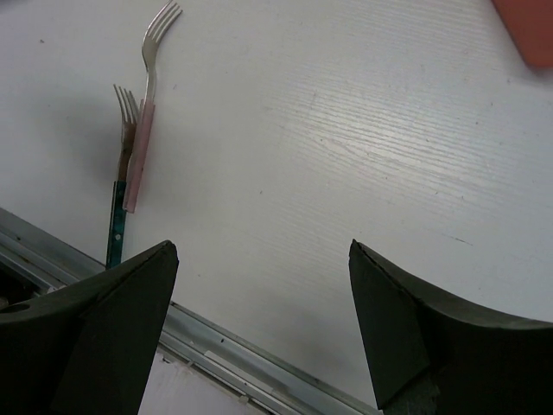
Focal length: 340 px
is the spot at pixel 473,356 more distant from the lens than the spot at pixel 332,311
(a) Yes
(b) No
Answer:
(b) No
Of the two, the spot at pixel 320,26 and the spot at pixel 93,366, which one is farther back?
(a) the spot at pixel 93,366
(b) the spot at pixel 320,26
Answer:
(b) the spot at pixel 320,26
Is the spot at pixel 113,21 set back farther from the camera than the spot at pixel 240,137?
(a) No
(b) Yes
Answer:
(b) Yes
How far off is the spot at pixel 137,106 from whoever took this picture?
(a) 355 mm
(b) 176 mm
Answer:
(a) 355 mm
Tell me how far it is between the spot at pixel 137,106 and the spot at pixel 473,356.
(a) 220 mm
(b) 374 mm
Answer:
(b) 374 mm
